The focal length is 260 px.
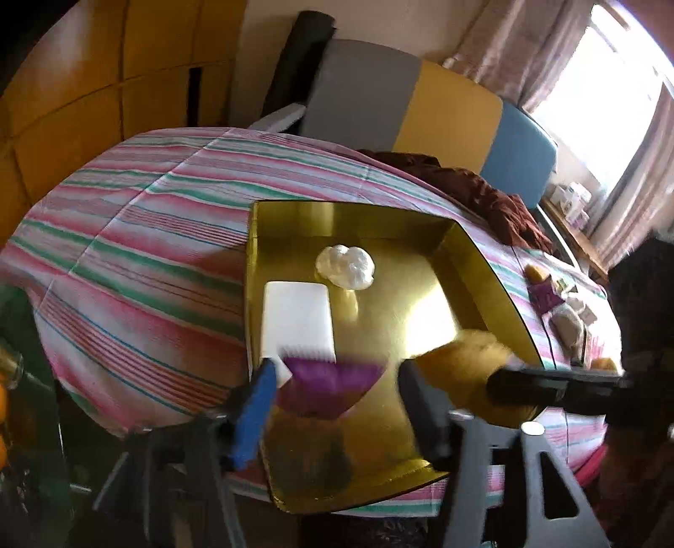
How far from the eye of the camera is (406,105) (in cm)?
76.8

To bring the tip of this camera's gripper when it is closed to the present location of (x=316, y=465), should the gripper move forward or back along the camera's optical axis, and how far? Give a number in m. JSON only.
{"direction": "forward", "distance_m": 0.031}

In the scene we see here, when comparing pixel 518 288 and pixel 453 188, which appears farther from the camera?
pixel 453 188

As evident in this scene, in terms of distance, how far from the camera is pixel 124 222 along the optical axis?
0.253m

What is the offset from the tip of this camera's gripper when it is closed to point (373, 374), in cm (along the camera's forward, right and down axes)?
(0.4, 2.1, 0.8)

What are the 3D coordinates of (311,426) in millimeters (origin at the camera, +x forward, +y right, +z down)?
(180, -18, 100)

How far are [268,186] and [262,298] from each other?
211 millimetres

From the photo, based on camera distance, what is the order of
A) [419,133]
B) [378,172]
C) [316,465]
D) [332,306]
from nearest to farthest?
[316,465] < [332,306] < [378,172] < [419,133]

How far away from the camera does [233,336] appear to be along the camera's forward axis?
210 millimetres

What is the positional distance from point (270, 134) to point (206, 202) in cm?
32.1

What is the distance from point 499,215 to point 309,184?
0.393m

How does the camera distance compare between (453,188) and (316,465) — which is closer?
(316,465)

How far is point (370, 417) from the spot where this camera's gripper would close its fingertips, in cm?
9.6

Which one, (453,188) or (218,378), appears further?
(453,188)

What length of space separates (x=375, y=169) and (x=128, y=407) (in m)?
0.552

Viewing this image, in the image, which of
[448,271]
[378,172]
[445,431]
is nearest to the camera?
[445,431]

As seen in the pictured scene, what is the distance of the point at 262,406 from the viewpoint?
0.092 m

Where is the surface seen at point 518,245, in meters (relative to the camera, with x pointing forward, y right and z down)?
(0.441, 0.388, -0.105)

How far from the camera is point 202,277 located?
23.7 centimetres

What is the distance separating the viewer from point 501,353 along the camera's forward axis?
11.8 cm

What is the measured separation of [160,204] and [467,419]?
1.315 ft

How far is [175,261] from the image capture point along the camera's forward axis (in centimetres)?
24.1

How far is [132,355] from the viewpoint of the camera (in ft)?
0.550

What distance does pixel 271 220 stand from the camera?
0.907 ft

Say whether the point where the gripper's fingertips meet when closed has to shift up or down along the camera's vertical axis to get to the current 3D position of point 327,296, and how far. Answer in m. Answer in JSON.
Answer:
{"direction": "up", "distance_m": 0.034}

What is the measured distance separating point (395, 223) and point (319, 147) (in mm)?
309

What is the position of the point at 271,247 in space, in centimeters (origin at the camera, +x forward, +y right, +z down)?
(28.6, -7.2, -5.5)
